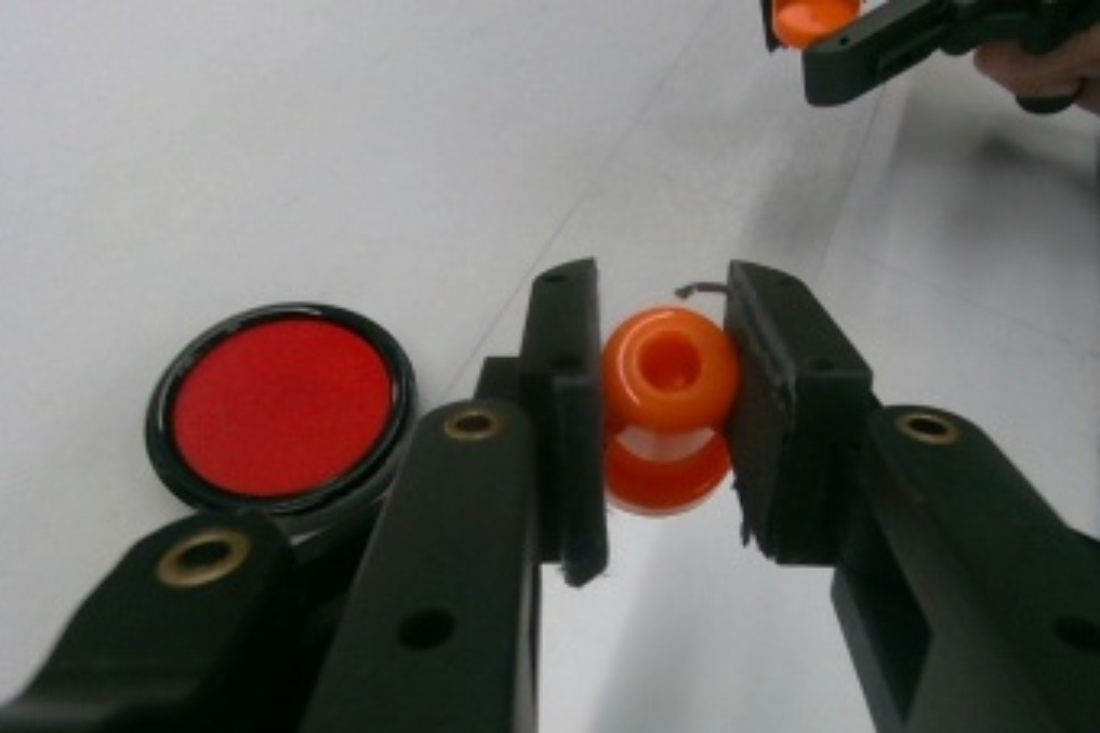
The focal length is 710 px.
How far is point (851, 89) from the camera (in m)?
0.216
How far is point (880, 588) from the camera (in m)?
0.078
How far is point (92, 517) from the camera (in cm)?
17.6
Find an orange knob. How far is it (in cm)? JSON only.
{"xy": [666, 351], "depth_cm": 10.2}
